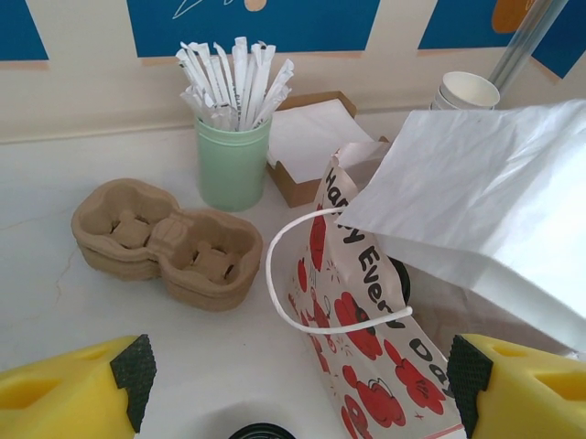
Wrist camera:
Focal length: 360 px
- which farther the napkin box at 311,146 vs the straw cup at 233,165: the napkin box
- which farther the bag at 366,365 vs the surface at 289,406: the surface at 289,406
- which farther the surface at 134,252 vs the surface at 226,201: the surface at 226,201
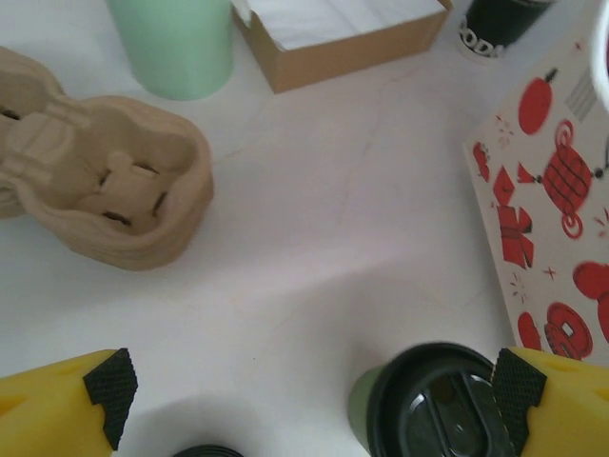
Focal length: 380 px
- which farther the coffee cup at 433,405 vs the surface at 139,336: the surface at 139,336
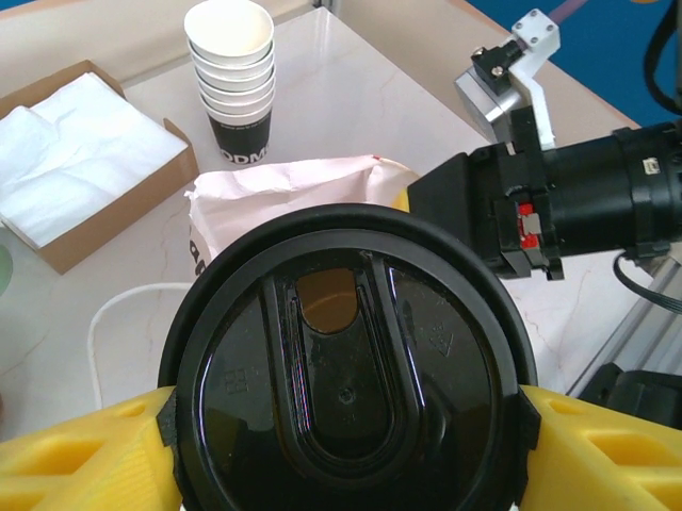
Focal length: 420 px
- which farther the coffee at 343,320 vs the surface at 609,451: the coffee at 343,320
